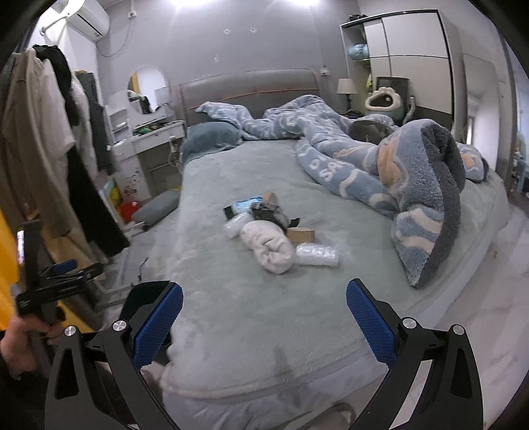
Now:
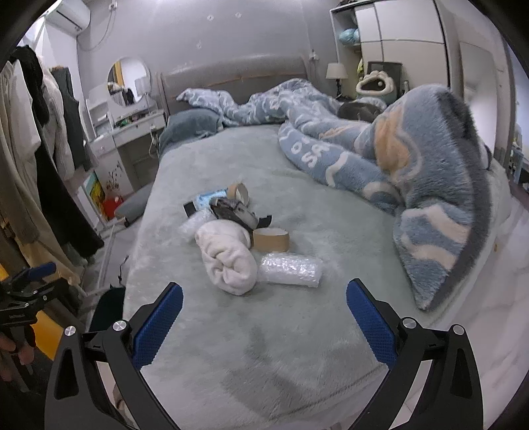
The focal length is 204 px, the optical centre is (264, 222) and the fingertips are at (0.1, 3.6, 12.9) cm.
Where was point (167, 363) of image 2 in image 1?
[224, 326]
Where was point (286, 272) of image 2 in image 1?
[315, 255]
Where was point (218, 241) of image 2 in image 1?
[266, 233]
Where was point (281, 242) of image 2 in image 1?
[309, 236]
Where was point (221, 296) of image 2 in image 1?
[265, 275]
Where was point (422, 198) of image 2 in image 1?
[410, 204]
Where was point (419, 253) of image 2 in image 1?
[408, 242]
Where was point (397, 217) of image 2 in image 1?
[394, 220]
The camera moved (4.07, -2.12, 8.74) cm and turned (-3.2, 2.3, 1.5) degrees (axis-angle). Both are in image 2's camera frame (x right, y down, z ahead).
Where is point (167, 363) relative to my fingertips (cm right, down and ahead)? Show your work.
In image 1: (224, 326)
Lens distortion: too large to triangulate
Depth ≈ 15.5 cm
Right of the camera ≈ -9.9 cm
Down from the camera ≈ 14.5 cm
From the fingertips = (right, down, depth) - fingertips = (-9.9, 14.5, 15.5) - (0.1, 3.6, 12.9) = (-10.0, 10.9, 2.6) cm
Would the fingertips close on that exact spot? no
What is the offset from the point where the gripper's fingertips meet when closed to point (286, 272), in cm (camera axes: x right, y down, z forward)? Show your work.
In image 1: (315, 255)
Lens distortion: small
Corrected for the turn = (315, 255) rotated by (3.2, -2.3, -1.5) degrees = (307, 242)
Parallax in y = 242 - 272 = -30 px
Pixels from centre = 242 - 222 = 20 px
Depth = (focal length * move down - pixels from centre * move ahead) / parallax = (204 * (-2.12) - 20 * 8.74) / (-30) = (-432.48 - 174.8) / (-30) = -607.28 / (-30) = 20.2 cm
Right of the camera = (x - centre x) * depth / focal length = (286 - 264) * 20.2 / 204 = 2.2 cm
Down from the camera = (y - centre y) * depth / focal length = (272 - 222) * 20.2 / 204 = 5.0 cm
From the fingertips = (right, down, depth) - fingertips = (2.2, 5.0, 20.2) - (0.1, 3.6, 12.9) = (2.1, 1.4, 7.3) cm
Would the fingertips close on that exact spot? no
